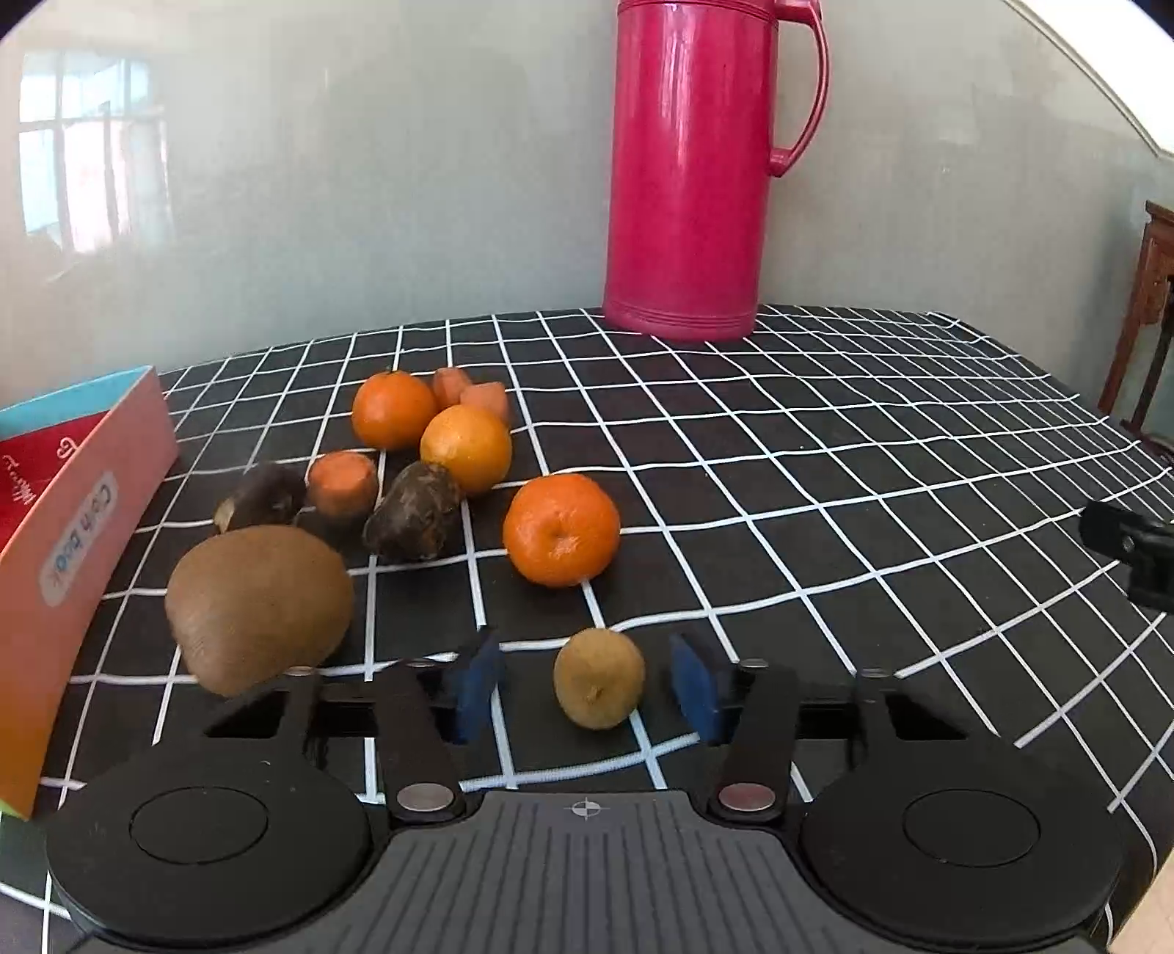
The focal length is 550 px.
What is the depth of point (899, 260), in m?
0.55
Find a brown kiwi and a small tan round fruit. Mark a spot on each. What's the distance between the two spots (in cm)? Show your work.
Brown kiwi: pixel (263, 601), depth ~ 13.4 cm
Small tan round fruit: pixel (601, 664), depth ~ 14.3 cm
Gap across the image ~ 9.7 cm
Depth gap = 14.3 - 13.4 = 0.9 cm
Straight-line distance = sqrt(gap across the image**2 + depth gap**2) = sqrt(9.7**2 + 0.9**2) = 9.7 cm
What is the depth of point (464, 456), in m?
0.22
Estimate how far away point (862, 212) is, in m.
0.50
